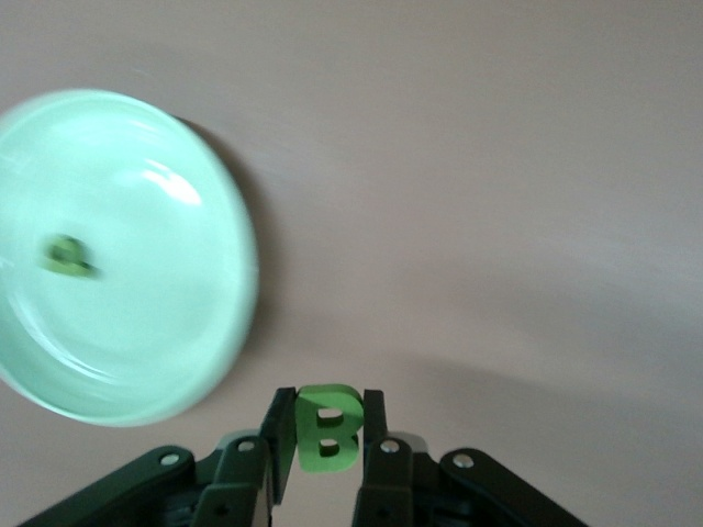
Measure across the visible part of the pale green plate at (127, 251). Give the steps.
Actual size ≈ 19.3 cm
Edge pixels: (128, 98), (128, 425)
Size in the image = 425 − 98 = 327 px
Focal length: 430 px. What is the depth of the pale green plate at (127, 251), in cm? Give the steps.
Depth = focal length × actual size / size in the image = 430 × 19.3 / 327 = 25.4 cm
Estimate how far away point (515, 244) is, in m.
0.240
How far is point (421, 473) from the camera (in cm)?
11.3
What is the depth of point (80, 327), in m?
0.280
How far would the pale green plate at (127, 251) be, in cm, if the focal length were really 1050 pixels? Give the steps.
Depth = focal length × actual size / size in the image = 1050 × 19.3 / 327 = 62.0 cm
